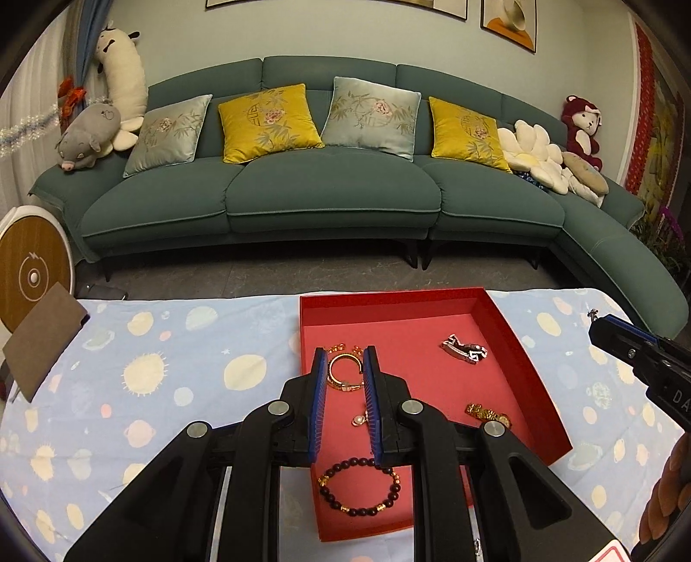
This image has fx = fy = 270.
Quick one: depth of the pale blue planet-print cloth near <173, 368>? 256 millimetres.
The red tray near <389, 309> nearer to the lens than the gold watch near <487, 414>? No.
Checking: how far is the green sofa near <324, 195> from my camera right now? 770 millimetres.
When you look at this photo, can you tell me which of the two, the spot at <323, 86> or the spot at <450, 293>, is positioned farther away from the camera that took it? The spot at <323, 86>.
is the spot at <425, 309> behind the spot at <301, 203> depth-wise No.
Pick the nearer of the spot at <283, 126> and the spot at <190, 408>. The spot at <190, 408>.
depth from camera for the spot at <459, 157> 1041 millimetres.
